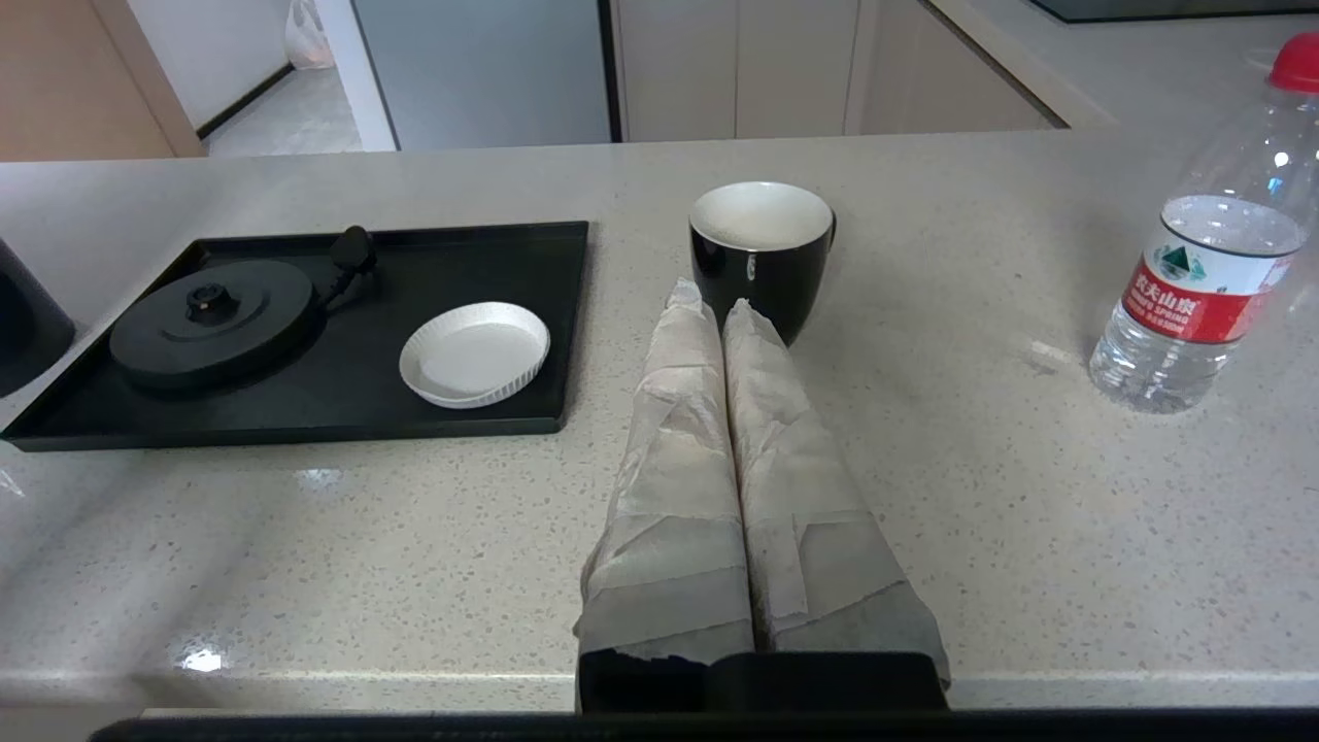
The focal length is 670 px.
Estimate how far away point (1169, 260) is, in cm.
35.3
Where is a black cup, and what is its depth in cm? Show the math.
Pixel: (762, 254)
Edge pixels: (689, 230), (821, 274)
Size in the image = √((821 - 689)² + (274 - 230)²) = 139 px
True size ≈ 8.4 cm
Distance from the camera = focal length · true size / size in the image = 670 · 8.4 / 139 = 40.5 cm
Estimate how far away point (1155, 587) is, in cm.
32.5
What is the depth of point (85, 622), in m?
0.328
